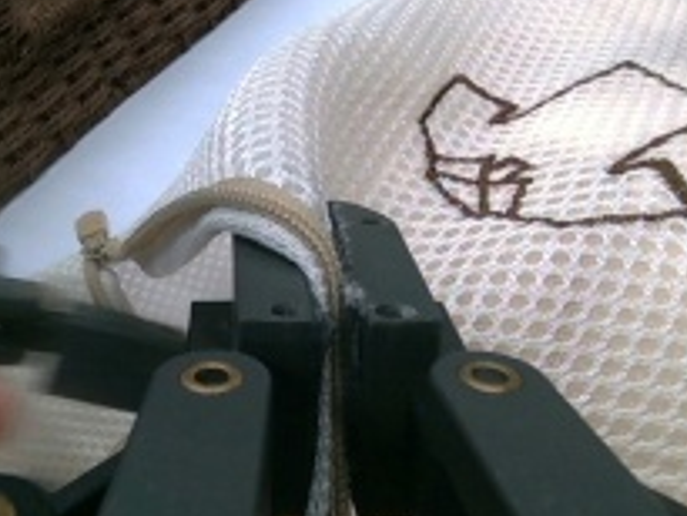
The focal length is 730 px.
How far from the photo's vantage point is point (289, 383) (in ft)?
0.27

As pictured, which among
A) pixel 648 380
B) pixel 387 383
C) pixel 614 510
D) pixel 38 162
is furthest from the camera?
pixel 38 162

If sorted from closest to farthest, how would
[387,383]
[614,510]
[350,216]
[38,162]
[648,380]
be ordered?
[614,510] → [387,383] → [350,216] → [648,380] → [38,162]

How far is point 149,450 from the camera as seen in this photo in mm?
61

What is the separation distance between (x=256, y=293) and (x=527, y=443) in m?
0.04

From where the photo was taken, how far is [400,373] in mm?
81

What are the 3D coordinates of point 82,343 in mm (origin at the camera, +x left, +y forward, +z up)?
(58, 156, -19)

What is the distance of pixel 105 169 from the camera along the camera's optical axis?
32.6 cm

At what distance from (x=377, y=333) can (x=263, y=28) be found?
0.35 meters

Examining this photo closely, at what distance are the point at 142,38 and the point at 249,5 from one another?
8.4cm

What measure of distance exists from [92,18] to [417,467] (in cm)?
32.6

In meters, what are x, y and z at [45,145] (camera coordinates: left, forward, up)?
(0.142, 0.332, 0.053)

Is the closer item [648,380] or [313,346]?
[313,346]

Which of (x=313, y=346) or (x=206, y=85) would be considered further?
(x=206, y=85)

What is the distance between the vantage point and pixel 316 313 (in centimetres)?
8.5

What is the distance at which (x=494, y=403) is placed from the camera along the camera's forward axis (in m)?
0.07

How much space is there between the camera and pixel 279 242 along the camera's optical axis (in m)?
0.10

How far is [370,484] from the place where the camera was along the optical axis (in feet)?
0.27

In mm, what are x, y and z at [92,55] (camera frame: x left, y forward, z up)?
(124, 347, 100)

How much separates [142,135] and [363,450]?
11.42 inches

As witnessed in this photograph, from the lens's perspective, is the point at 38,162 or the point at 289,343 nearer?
the point at 289,343

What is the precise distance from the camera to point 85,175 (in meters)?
0.33

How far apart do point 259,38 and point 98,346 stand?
10.87 inches
